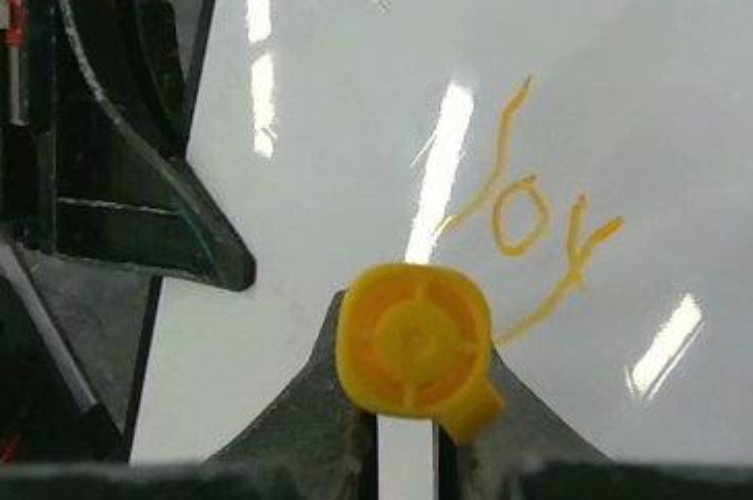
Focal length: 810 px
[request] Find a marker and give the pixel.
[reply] (416, 341)
